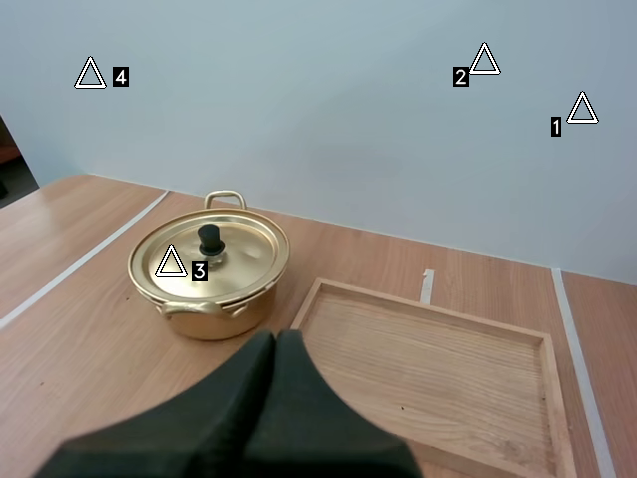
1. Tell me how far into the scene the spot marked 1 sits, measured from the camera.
Roughly 0.401 metres.
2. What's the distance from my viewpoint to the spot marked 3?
Approximately 0.384 metres.
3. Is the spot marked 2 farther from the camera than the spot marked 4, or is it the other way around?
Looks like the spot marked 4.
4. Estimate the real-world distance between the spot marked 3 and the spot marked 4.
Just about 0.409 metres.
